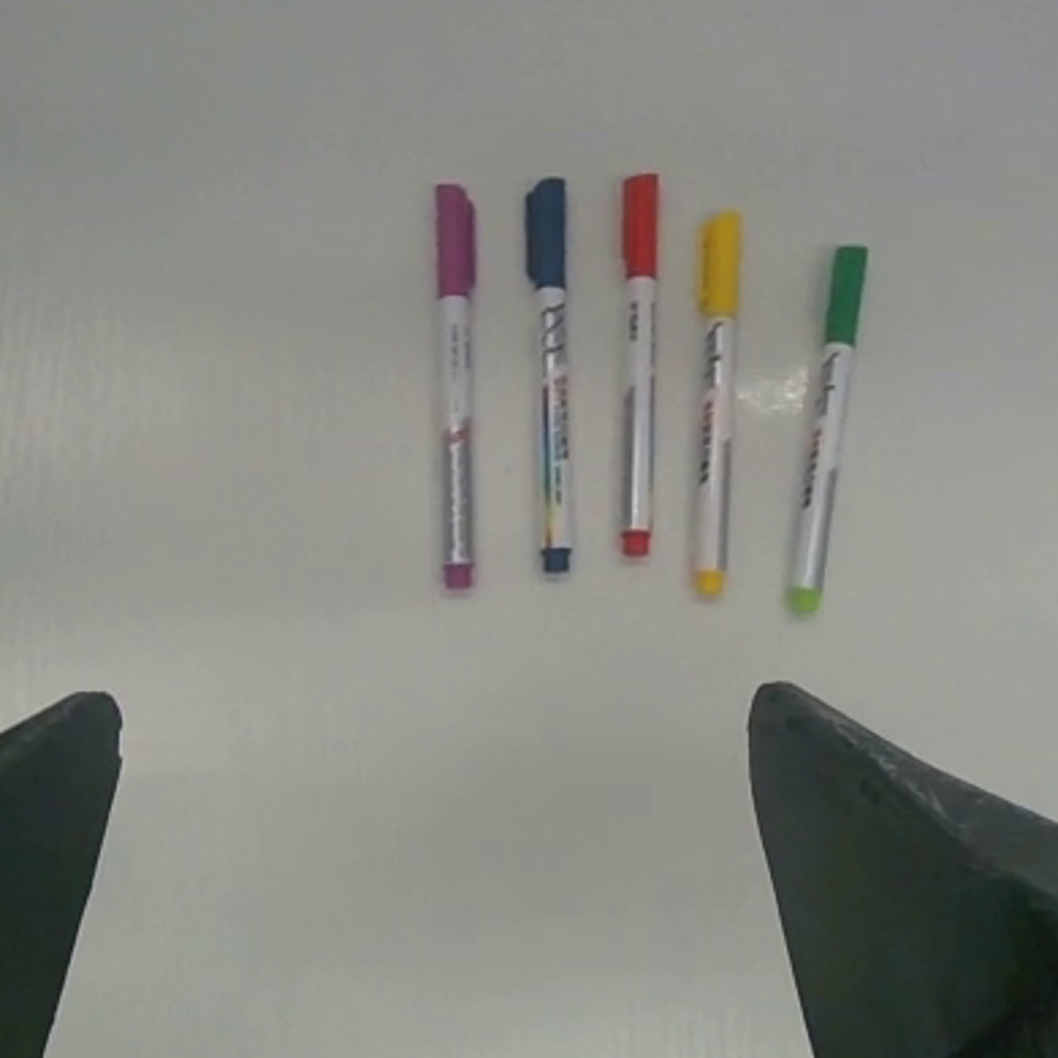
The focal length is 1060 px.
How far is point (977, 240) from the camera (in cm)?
41.4
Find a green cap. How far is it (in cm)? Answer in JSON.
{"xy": [847, 259], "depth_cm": 39.6}
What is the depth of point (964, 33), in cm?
43.1
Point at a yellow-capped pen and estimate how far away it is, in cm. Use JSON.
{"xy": [722, 240], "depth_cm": 38.5}
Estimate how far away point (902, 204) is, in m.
0.411
